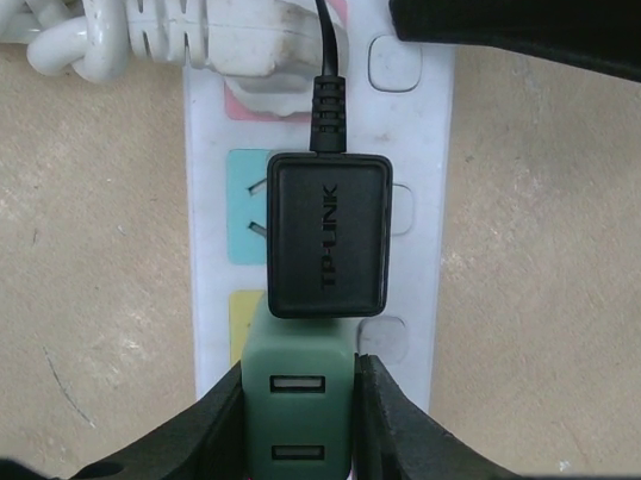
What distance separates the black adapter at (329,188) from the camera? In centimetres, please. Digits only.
10.4
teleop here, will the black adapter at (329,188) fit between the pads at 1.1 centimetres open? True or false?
False
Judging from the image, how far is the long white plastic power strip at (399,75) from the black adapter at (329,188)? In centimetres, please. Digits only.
6.2
